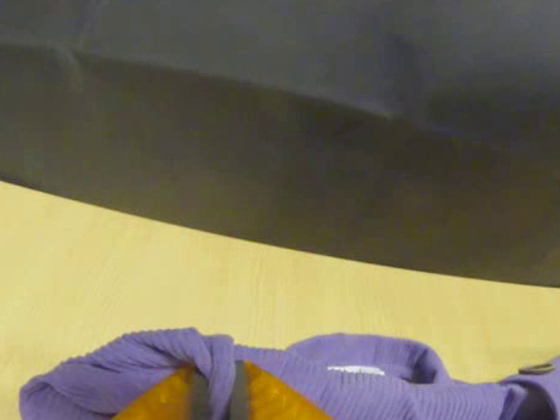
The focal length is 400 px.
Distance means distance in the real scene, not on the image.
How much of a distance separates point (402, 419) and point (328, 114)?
28.2cm

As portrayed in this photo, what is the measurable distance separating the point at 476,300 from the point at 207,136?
1.257ft

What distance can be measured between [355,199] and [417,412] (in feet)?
0.897

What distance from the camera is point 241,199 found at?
0.392 metres

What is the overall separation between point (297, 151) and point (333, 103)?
61 mm

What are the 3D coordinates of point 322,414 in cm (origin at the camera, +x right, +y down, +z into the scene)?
(1.5, 7.0, 10.2)

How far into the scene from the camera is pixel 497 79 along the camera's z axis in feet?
0.995

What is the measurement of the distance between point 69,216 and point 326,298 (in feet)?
0.916

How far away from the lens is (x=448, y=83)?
0.312 m

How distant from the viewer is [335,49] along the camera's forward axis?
12.00 inches

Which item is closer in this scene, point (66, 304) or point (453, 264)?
point (66, 304)

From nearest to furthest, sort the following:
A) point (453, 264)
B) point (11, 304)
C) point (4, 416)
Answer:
1. point (4, 416)
2. point (11, 304)
3. point (453, 264)

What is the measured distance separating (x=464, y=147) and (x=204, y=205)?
27.2 cm

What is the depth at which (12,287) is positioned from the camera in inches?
10.49

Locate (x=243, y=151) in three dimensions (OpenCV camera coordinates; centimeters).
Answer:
(-3.4, -6.3, 36.2)

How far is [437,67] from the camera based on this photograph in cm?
30.5

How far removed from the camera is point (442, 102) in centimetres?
32.2

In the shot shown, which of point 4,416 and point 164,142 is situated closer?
point 4,416

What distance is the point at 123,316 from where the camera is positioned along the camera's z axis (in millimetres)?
285

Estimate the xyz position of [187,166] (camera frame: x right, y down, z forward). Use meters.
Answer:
(-0.091, -0.048, 0.375)

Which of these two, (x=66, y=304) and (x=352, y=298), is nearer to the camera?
(x=66, y=304)

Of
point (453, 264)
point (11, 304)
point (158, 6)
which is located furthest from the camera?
point (453, 264)

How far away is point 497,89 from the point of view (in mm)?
309
